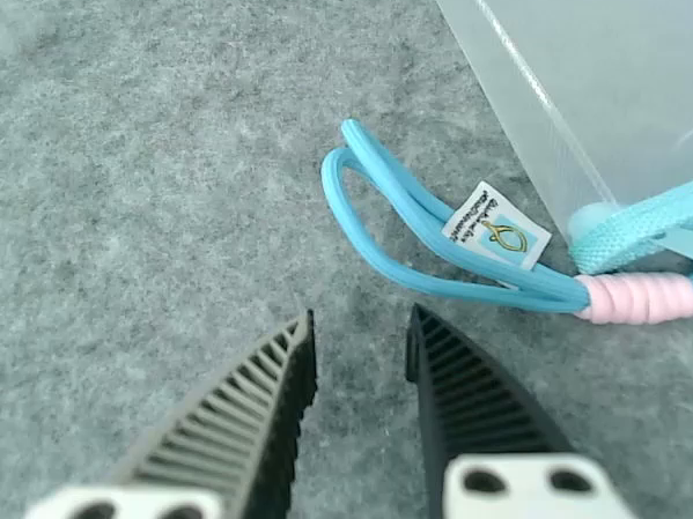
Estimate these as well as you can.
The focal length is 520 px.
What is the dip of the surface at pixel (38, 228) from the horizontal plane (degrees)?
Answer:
0
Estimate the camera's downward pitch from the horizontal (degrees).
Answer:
69
